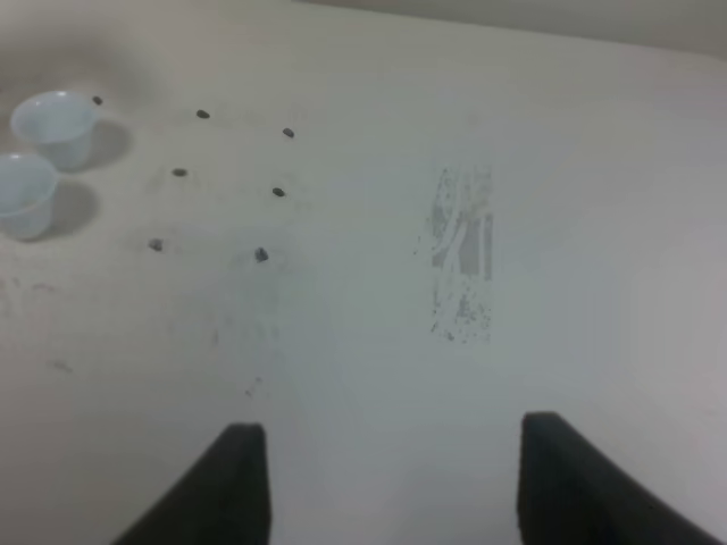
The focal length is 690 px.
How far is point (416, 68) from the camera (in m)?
0.64
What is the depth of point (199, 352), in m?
0.42
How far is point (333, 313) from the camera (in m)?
0.45
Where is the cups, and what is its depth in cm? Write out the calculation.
Pixel: (25, 192)
Endpoints: (28, 153), (28, 239)
Span in the image = 239 - 153 = 86 px
True span ≈ 5.8 cm
Distance = focal length * true span / span in the image = 690 * 5.8 / 86 = 46.5 cm
